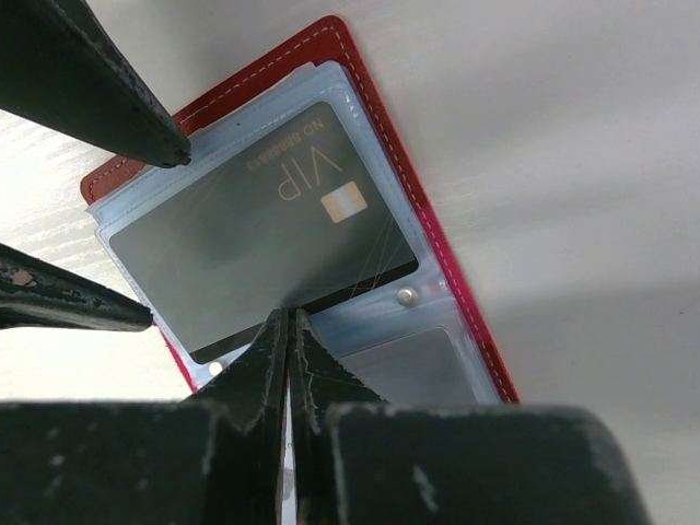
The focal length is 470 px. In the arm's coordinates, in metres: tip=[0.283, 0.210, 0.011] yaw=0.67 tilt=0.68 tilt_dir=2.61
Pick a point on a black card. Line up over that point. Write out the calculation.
Black card: at (277, 235)
Where the gripper would land: (293, 310)
Offset right in the image ~ -0.003 m
Offset up in the image ~ 0.027 m
Image right, in the arm's axes = (cos(yaw), sin(yaw)) = (cos(0.67), sin(0.67)) = (0.784, 0.621)
Image up, in the arm's axes = (-sin(yaw), cos(yaw)) = (-0.621, 0.784)
Move = offset right * image right + offset up * image up = -0.003 * (0.784, 0.621) + 0.027 * (-0.621, 0.784) = (-0.019, 0.019) m
Goal = tip + move = (0.283, 0.210) + (-0.019, 0.019) = (0.264, 0.229) m
Length of the move = sqrt((-0.019)**2 + 0.019**2) = 0.027 m
Lined up before the move (within 0.02 m)? 0.027 >= 0.02, so no
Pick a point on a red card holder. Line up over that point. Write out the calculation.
Red card holder: at (323, 44)
Where the gripper would land: (293, 310)
Offset right in the image ~ 0.009 m
Offset up in the image ~ 0.080 m
Image right, in the arm's axes = (cos(yaw), sin(yaw)) = (cos(0.67), sin(0.67)) = (0.784, 0.621)
Image up, in the arm's axes = (-sin(yaw), cos(yaw)) = (-0.621, 0.784)
Move = offset right * image right + offset up * image up = 0.009 * (0.784, 0.621) + 0.080 * (-0.621, 0.784) = (-0.043, 0.068) m
Goal = tip + move = (0.283, 0.210) + (-0.043, 0.068) = (0.240, 0.278) m
Length of the move = sqrt((-0.043)**2 + 0.068**2) = 0.080 m
Lined up before the move (within 0.02 m)? 0.080 >= 0.02, so no
